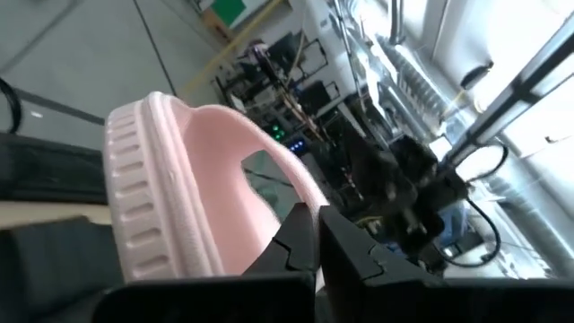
Prompt: Would you say pixel (x=530, y=23) is behind pixel (x=439, y=205), depth-wise, from the camera's view?
1) Yes 2) No
Response: 1)

Prompt: Report the depth value at pixel (x=535, y=75).
1) 0.92 metres 2) 1.63 metres
Response: 2)

Prompt: Which of pixel (x=487, y=115) and pixel (x=327, y=240) is the camera farther from?
1) pixel (x=487, y=115) 2) pixel (x=327, y=240)
Response: 1)

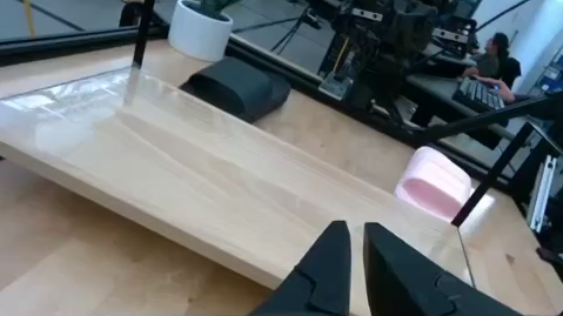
Prompt: Report the depth value at pixel (x=228, y=240).
1) 0.13 metres 2) 0.54 metres 3) 0.26 metres
Response: 3)

Prompt: Which of pixel (x=434, y=115) and pixel (x=303, y=112) is the camera farther from?
1) pixel (x=303, y=112) 2) pixel (x=434, y=115)
Response: 2)

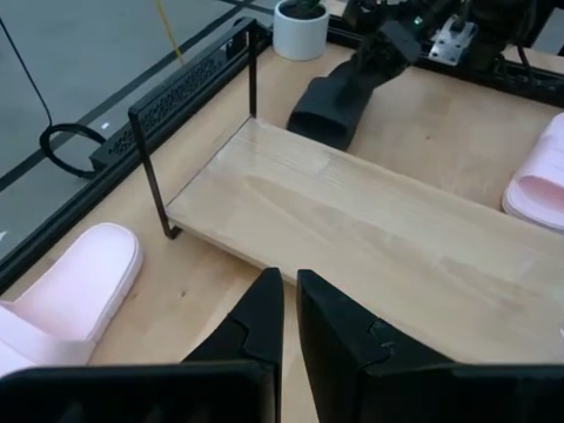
Prompt: Report the depth value at pixel (x=216, y=346).
1) 0.02 metres 2) 0.01 metres 3) 0.06 metres 4) 0.03 metres
Response: 3)

Prompt: Which of pixel (x=29, y=294) and pixel (x=517, y=154) is the camera farther from?
1) pixel (x=29, y=294) 2) pixel (x=517, y=154)
Response: 2)

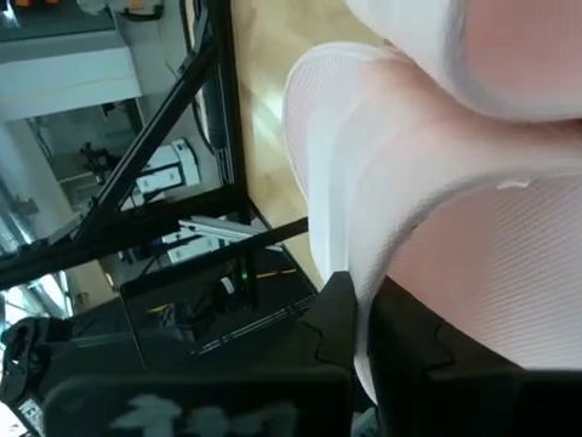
Prompt: Report the depth value at pixel (x=420, y=408).
1) 0.06 metres 2) 0.11 metres 3) 0.40 metres 4) 0.21 metres
Response: 1)

Prompt: Which of pixel (x=371, y=276) and pixel (x=164, y=119) is the camera farther from?
1) pixel (x=164, y=119) 2) pixel (x=371, y=276)
Response: 1)

